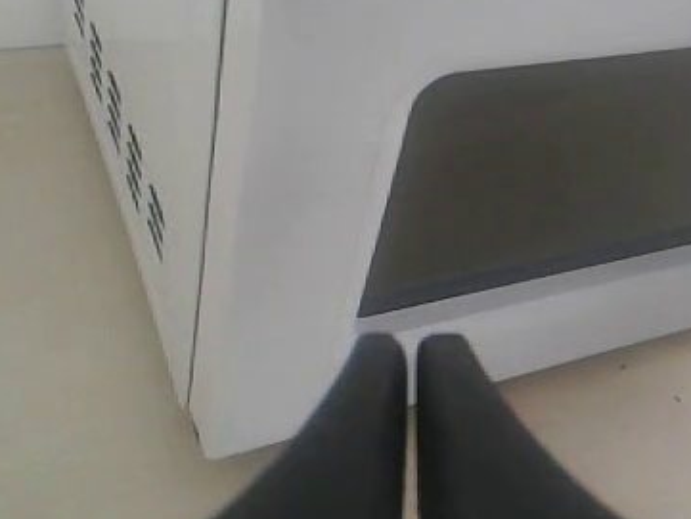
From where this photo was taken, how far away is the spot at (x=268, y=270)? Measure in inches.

12.5

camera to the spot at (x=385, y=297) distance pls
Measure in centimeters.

36.5

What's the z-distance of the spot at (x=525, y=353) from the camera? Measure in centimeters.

43.6

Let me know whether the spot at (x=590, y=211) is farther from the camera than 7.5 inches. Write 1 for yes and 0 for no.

1

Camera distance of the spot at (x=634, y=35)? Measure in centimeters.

28.9

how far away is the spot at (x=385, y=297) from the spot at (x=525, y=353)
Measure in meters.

0.102

